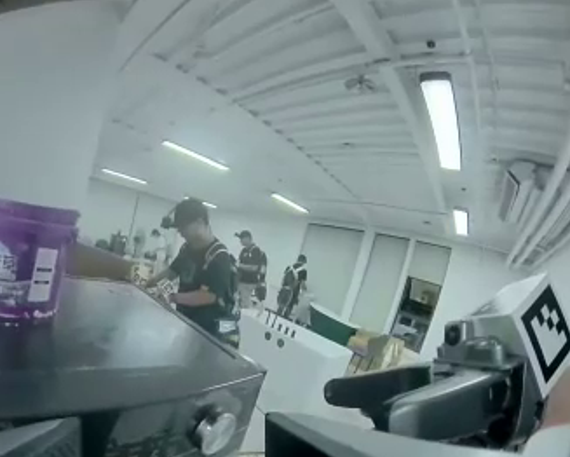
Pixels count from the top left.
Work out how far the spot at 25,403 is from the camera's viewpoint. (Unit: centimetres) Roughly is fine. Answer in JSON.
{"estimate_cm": 11}
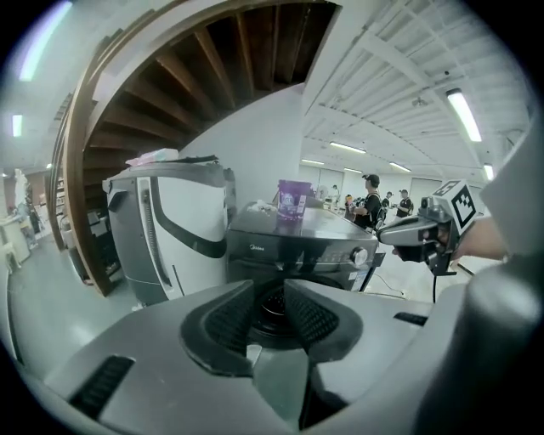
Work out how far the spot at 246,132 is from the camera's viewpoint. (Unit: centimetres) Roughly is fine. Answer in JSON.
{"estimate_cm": 147}
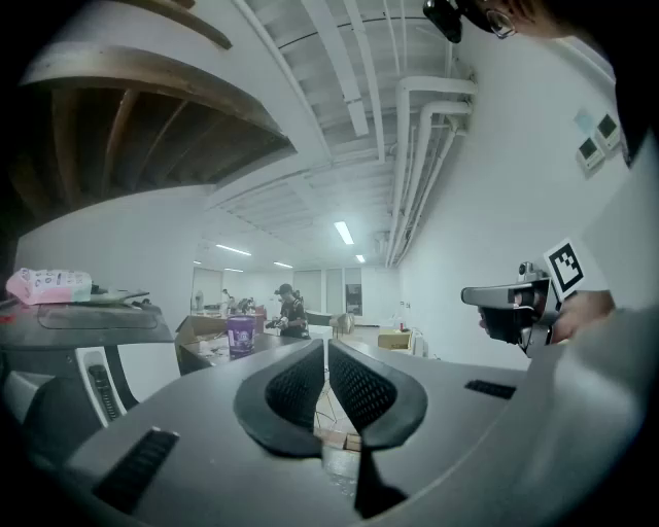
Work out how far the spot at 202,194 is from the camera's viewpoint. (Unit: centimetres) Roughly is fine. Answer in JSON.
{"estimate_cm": 150}
